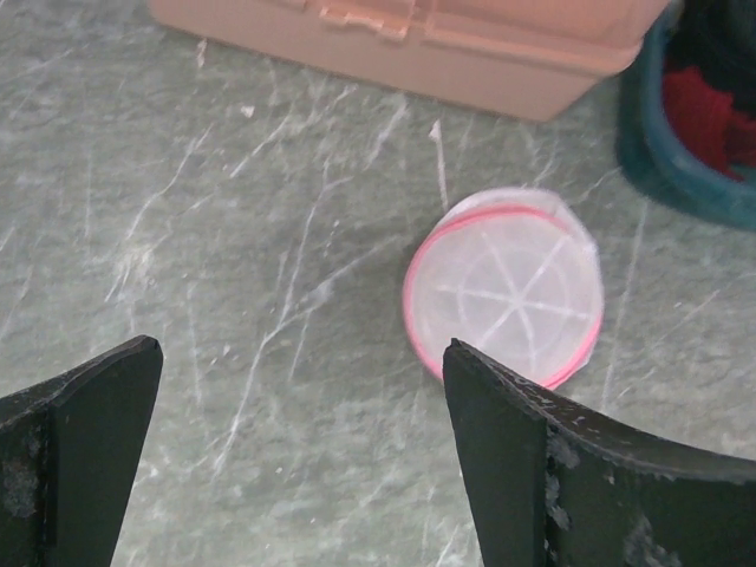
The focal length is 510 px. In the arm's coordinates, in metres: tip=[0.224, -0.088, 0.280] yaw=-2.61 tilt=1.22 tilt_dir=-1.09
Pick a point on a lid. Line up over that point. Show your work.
Lid: pixel (504, 289)
Where the gripper would land: (266, 416)
Error right in the picture ≈ 0.176 m
Error up in the picture ≈ 0.092 m
Picture right, in the arm's axes = (cos(yaw), sin(yaw)) = (cos(-2.61), sin(-2.61)) = (-0.862, -0.507)
Picture up, in the arm's axes = (-sin(yaw), cos(yaw)) = (0.507, -0.862)
Move = error right · picture right + error up · picture up = 0.176 · (-0.862, -0.507) + 0.092 · (0.507, -0.862) = (-0.105, -0.169) m
Goal = tip + move = (0.224, -0.088) + (-0.105, -0.169) = (0.119, -0.257) m
Distance to move = √((-0.105)² + (-0.169)²) = 0.199 m
Lined up before moving (within 0.02 m)? 0.199 ≥ 0.02, so no
